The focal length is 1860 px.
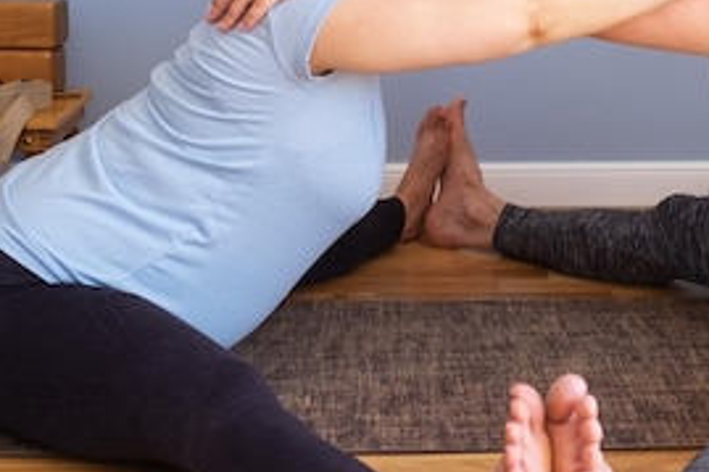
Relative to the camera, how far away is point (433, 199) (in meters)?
3.89

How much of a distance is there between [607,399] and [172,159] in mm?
764

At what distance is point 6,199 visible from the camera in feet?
8.66

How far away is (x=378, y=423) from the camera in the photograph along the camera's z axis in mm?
2714

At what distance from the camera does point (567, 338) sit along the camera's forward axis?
312 cm

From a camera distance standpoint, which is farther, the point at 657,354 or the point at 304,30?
the point at 657,354

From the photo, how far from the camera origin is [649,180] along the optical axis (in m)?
4.26

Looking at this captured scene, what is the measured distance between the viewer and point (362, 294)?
3.46m

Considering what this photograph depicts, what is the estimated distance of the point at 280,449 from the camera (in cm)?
219

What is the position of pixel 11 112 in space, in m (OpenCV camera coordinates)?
(-0.67, -0.25, 3.72)

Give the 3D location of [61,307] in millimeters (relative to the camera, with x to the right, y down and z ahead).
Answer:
(-382, 93, 2480)

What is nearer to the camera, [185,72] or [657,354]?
[185,72]

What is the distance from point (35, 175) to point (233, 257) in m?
0.31

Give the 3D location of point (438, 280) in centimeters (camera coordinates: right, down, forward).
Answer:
(16, 9, 355)

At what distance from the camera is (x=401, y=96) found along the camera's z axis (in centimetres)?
424

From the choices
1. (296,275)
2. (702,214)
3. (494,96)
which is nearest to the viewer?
(296,275)

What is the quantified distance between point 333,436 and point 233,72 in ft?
1.82

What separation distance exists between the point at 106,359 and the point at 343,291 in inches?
43.6

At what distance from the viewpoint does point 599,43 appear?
4196 millimetres

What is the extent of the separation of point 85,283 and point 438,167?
1.41 m

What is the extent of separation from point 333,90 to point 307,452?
0.56m

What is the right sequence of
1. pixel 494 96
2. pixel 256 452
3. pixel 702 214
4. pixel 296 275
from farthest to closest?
pixel 494 96 > pixel 702 214 > pixel 296 275 > pixel 256 452
